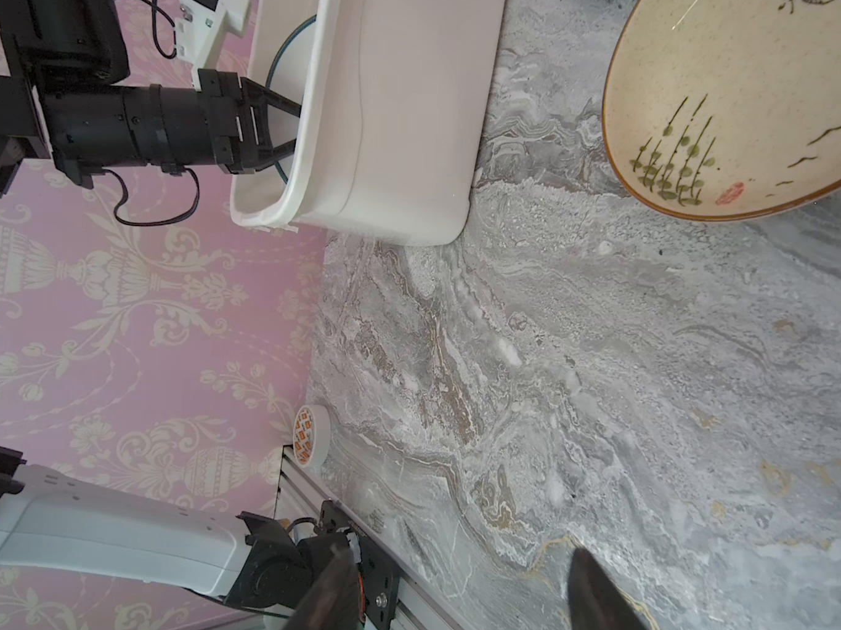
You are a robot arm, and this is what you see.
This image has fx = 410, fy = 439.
For the cream brown-rimmed plate at (774, 82) to get to the plastic bin at (397, 74), it must be dragged across the image to the left.
the cream brown-rimmed plate at (774, 82) is the destination; in depth from the camera, the plastic bin at (397, 74) goes closer
